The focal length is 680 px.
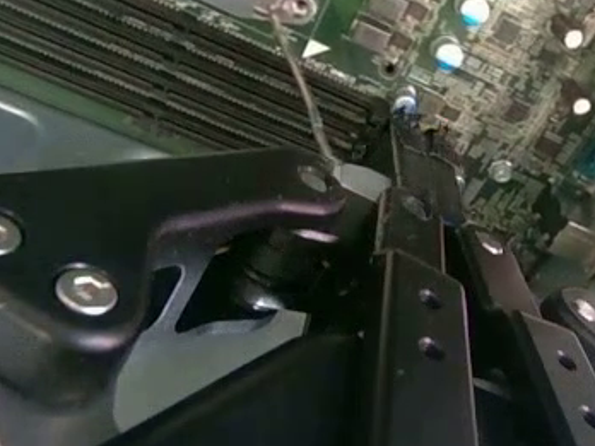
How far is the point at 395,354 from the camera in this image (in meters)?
0.078

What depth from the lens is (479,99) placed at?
0.208 m

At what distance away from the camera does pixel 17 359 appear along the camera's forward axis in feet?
0.226

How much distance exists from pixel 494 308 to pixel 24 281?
66 mm

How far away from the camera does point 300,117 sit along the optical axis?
0.215 metres

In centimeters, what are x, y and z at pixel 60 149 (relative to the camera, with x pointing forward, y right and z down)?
(21.3, -7.2, -2.3)

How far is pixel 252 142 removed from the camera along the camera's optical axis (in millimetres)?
222

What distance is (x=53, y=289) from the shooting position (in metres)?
0.071

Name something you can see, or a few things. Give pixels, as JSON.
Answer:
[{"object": "thin wire lever", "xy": [301, 86]}]

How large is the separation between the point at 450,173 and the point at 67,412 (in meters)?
0.098

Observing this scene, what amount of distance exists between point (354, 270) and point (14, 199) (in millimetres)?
53

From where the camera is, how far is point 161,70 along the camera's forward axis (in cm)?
21.0

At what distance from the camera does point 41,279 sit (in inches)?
2.80

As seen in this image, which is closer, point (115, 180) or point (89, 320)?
point (89, 320)

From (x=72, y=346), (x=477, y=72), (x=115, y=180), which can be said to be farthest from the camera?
(x=477, y=72)

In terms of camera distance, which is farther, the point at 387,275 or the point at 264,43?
the point at 264,43

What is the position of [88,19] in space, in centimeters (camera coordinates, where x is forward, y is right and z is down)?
(20.3, -6.1, -6.0)

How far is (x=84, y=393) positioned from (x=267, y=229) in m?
0.040
